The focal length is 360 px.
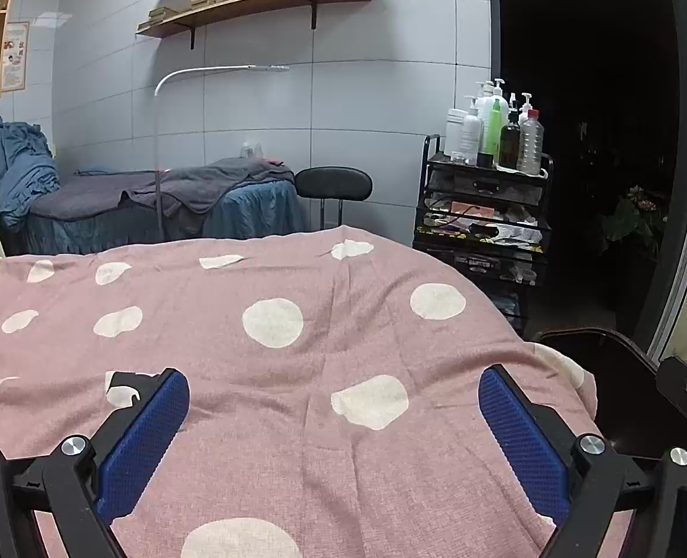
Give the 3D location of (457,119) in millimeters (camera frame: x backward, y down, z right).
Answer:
(-982, -477, 345)

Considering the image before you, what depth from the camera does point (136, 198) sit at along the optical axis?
947 millimetres

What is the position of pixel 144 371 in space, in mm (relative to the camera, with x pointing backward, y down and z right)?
(-291, 87, -182)

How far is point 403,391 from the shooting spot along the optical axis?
0.293 metres

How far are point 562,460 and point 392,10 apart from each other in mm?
1536

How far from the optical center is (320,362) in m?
0.370

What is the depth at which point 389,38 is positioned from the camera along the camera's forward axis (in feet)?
3.891

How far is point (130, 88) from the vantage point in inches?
65.00

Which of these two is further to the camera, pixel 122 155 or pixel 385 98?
pixel 122 155

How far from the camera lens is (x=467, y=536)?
0.143 meters

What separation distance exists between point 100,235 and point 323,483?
125.6 centimetres

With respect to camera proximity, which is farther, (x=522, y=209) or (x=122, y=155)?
(x=122, y=155)

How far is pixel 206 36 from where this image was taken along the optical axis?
1402 millimetres

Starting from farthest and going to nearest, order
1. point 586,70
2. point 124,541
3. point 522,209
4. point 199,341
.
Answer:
point 586,70
point 522,209
point 199,341
point 124,541

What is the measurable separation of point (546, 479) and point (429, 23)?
4.897ft

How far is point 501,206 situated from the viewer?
864 mm

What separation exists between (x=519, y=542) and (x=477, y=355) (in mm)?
177

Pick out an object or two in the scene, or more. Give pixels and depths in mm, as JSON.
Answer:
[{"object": "pink polka-dot bed cover", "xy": [274, 373], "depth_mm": 336}, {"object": "black stool", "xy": [333, 184], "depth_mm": 1379}, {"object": "blue-covered massage bed", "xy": [252, 211], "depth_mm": 1112}]
